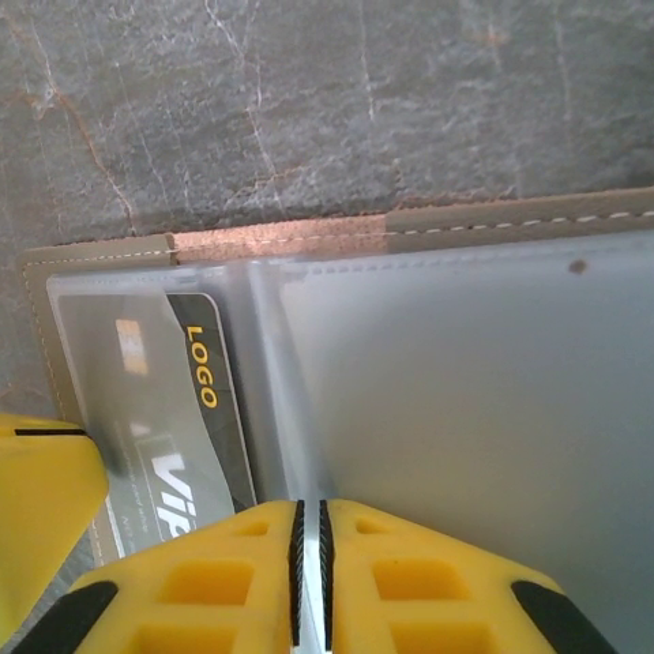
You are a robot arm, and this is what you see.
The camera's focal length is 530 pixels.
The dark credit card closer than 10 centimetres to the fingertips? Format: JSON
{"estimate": true}
